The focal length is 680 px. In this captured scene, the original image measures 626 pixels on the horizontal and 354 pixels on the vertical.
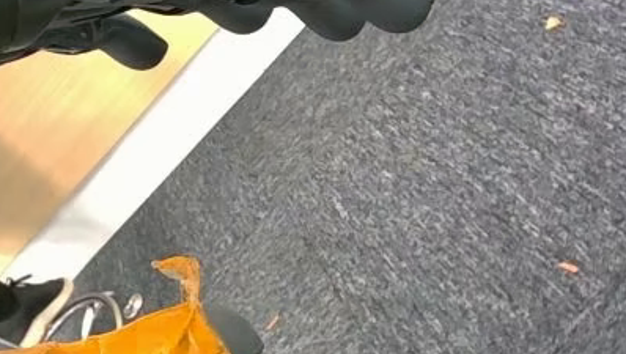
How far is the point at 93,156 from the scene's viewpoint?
0.861 meters

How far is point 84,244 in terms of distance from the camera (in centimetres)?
88.1

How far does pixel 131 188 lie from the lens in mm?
857

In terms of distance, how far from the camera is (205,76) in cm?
80.2
